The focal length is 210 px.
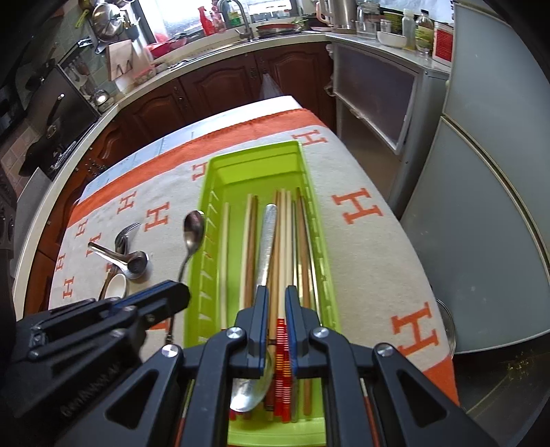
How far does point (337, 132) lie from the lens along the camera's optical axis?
108.2 centimetres

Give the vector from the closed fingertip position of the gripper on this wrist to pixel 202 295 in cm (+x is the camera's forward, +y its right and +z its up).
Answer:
(4.8, -6.7, -1.6)

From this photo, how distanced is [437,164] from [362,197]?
0.41 meters

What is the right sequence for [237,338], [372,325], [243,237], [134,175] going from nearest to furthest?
[237,338] → [372,325] → [243,237] → [134,175]

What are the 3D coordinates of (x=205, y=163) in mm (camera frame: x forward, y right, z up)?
(325, -119, 125)

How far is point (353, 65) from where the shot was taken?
585mm

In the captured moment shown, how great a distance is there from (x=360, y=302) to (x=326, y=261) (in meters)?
0.06

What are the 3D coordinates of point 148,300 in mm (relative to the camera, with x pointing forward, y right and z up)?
(104, -75, -38)

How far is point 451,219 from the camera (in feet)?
1.38

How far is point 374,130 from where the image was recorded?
0.64 m

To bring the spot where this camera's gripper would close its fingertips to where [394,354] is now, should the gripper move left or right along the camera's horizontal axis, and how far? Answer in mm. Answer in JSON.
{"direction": "right", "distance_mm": 44}

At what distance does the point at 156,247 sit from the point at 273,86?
3.077ft

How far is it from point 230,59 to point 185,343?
105.2cm

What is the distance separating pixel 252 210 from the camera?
0.24 m

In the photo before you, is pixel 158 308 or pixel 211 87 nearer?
pixel 158 308

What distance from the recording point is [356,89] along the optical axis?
65.7 cm

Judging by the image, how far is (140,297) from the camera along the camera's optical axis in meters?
0.10

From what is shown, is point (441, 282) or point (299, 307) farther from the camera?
point (441, 282)

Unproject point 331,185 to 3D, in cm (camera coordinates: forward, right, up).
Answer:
(25.1, 7.0, 6.4)

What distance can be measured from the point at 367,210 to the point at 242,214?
146mm

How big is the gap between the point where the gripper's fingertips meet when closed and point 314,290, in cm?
6.5

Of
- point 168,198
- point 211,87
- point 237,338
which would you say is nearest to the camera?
point 237,338

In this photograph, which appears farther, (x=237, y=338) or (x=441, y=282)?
(x=441, y=282)

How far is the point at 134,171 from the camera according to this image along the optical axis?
0.38m

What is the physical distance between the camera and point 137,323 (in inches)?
3.19

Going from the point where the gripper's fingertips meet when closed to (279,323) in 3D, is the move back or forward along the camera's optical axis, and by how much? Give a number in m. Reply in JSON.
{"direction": "forward", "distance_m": 0.043}

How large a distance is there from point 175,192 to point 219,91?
81.9 centimetres
